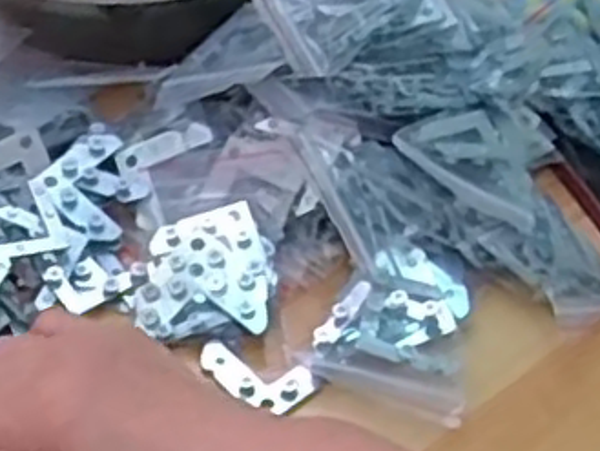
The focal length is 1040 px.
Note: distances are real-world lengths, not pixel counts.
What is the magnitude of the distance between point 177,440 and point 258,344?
0.411 feet

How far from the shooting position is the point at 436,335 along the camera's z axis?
16.69 inches

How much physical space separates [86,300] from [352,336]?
11.5 centimetres

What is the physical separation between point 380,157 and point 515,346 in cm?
9.8

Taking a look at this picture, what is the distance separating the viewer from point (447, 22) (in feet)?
1.56

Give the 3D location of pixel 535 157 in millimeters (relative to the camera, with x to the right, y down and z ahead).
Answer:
(116, -33, 512)

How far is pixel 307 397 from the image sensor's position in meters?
0.42

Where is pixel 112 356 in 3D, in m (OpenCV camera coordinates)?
(-0.060, 0.042, 0.327)

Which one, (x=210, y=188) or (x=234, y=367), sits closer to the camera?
(x=234, y=367)

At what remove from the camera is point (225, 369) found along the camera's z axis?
417 millimetres

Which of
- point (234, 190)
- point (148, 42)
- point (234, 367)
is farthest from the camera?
point (148, 42)

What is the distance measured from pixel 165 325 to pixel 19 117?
0.496 feet

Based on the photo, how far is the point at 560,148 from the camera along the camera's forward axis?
0.52 m

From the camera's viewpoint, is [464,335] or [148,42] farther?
[148,42]

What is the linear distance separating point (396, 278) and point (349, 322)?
0.093 ft

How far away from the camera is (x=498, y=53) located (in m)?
0.49

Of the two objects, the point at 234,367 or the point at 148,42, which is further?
the point at 148,42

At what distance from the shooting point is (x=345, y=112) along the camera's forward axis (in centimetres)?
47.4

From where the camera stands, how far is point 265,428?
0.33 metres

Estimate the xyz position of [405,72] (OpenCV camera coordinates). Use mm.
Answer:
(49, -70, 480)

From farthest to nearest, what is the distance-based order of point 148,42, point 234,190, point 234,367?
1. point 148,42
2. point 234,190
3. point 234,367

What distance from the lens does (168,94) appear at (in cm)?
48.9

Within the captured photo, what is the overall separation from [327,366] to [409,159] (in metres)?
0.10
